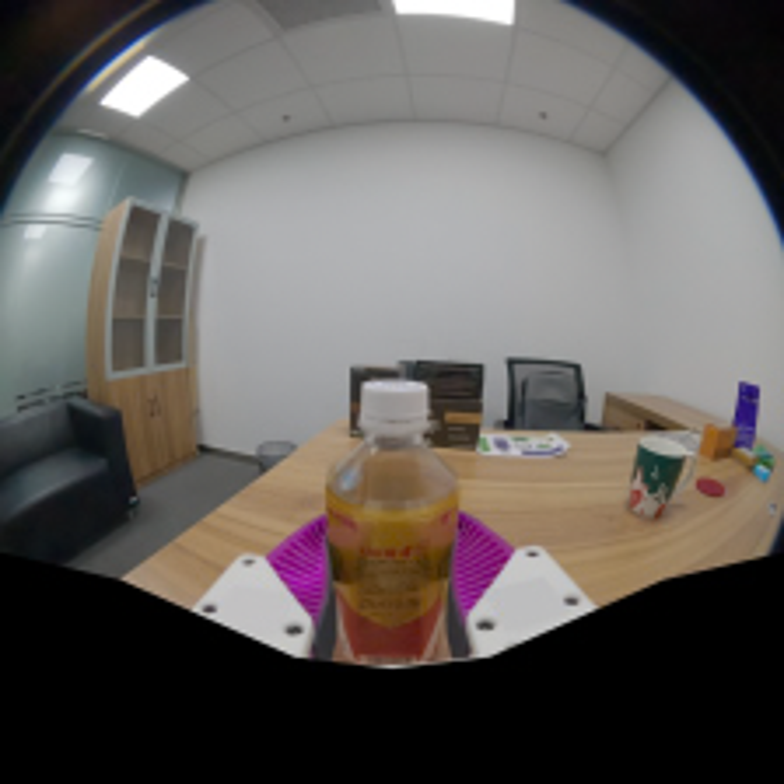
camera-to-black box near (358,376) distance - 60.5 centimetres
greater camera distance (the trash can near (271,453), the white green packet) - The trash can
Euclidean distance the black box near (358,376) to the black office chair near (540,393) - 95.5 centimetres
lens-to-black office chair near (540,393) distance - 123.8 centimetres
